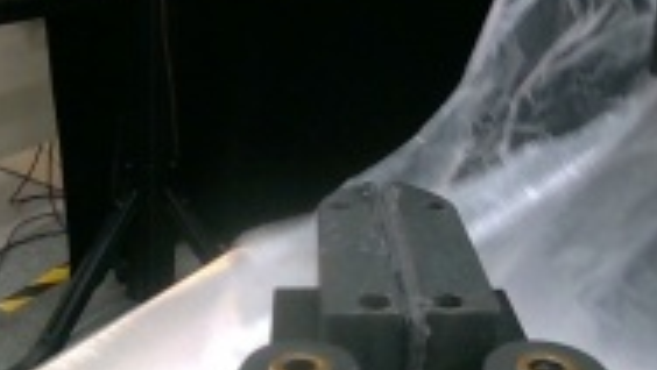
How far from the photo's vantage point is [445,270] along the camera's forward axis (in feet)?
0.294

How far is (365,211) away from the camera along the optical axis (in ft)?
0.381

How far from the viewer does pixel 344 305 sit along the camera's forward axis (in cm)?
8.2

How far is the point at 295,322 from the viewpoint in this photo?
0.089 metres

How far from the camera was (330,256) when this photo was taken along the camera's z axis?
0.307ft
